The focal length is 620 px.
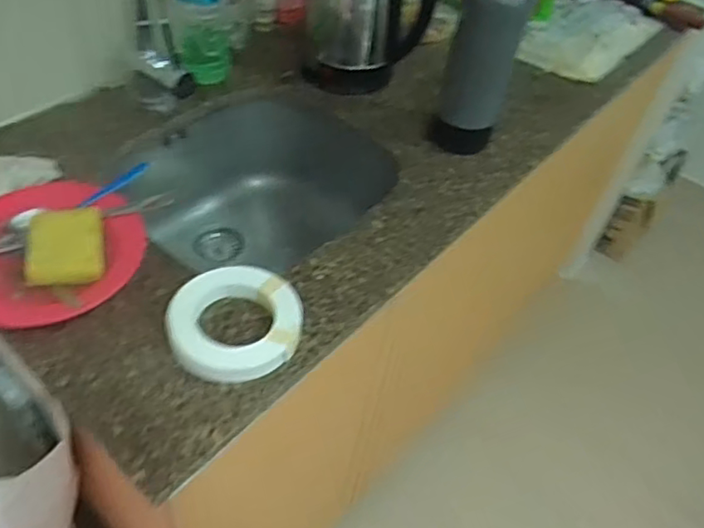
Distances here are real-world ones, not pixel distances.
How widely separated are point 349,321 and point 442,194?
0.826 feet

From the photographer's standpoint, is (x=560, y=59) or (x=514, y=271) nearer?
(x=560, y=59)

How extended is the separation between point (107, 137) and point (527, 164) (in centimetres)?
61.3

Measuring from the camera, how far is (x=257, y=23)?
1053 millimetres

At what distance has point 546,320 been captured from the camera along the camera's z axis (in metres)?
2.082

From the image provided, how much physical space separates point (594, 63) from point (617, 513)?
3.763 feet

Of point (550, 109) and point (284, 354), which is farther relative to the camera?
point (550, 109)

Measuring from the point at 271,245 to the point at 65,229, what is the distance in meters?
0.422

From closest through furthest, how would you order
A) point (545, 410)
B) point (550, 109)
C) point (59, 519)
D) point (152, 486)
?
point (152, 486) → point (59, 519) → point (550, 109) → point (545, 410)

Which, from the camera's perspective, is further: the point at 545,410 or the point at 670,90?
the point at 545,410

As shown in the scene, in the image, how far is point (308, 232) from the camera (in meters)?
1.090

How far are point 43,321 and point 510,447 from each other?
1462mm

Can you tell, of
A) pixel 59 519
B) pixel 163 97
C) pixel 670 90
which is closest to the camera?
pixel 59 519

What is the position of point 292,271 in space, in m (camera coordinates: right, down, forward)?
(-0.071, 0.008, 0.730)

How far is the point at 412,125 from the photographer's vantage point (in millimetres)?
940

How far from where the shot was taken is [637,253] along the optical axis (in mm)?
1869

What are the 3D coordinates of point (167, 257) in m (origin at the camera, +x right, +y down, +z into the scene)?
(-0.220, -0.007, 0.722)

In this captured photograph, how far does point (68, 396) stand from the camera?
596mm

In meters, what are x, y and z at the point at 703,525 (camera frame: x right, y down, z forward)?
(0.840, 0.626, 1.523)

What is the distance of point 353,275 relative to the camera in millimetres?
738

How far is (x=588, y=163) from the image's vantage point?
1.795m

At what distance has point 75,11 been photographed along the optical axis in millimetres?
833

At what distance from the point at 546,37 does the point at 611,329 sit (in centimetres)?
119.6
